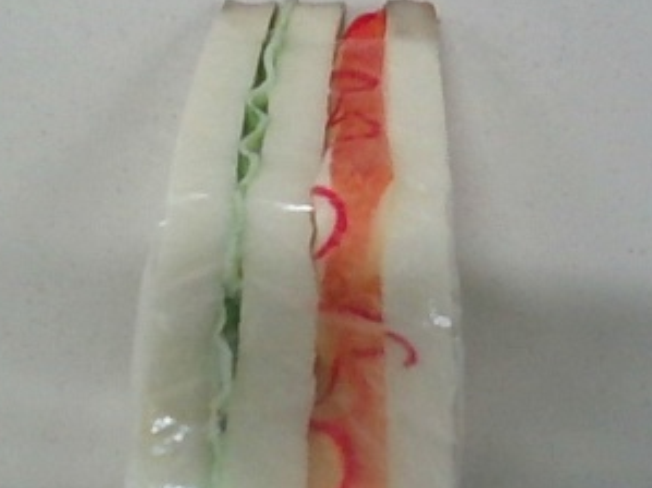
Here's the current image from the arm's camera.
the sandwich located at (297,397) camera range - 12.4 centimeters.
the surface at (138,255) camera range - 19.7 centimeters.
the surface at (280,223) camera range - 14.0 centimeters.
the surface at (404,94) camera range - 16.2 centimeters.
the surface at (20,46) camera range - 19.0 centimeters.
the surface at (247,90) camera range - 16.4 centimeters.
